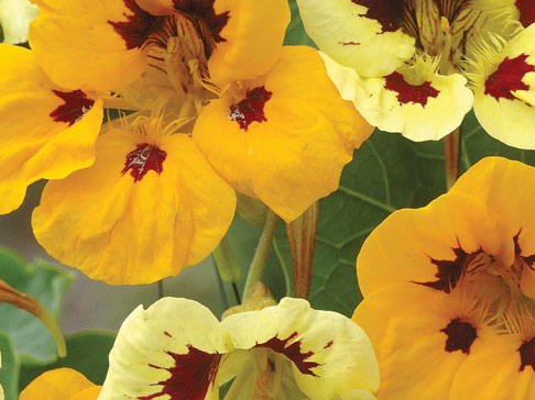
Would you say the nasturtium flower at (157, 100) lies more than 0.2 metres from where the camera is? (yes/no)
yes
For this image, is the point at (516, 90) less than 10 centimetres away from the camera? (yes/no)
no
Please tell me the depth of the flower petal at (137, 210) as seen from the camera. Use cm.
Estimated at 24.1 centimetres.
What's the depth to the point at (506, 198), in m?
0.237 metres, roughly.
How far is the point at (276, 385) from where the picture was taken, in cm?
Looks like 24.9 centimetres.
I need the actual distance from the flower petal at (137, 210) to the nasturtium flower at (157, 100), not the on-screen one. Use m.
approx 0.026 metres
